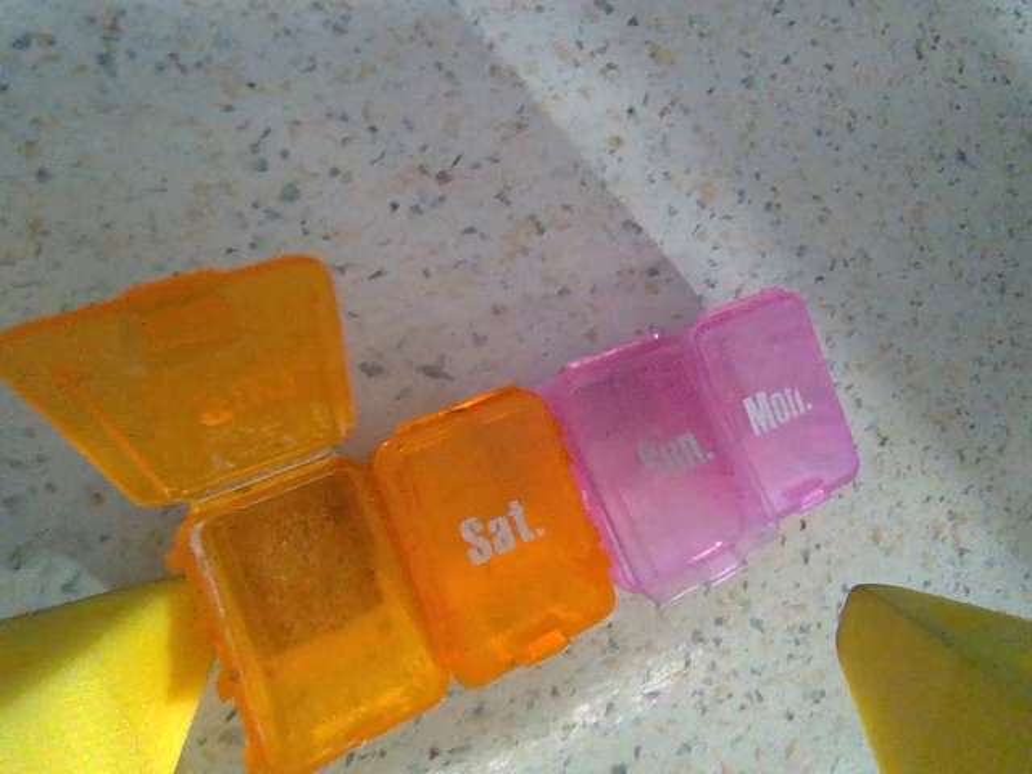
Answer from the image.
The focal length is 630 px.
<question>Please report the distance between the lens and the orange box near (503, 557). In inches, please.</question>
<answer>3.7 in.</answer>
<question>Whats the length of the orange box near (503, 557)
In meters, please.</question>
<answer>0.039 m.</answer>
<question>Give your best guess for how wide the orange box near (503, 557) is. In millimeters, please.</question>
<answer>28 mm.</answer>
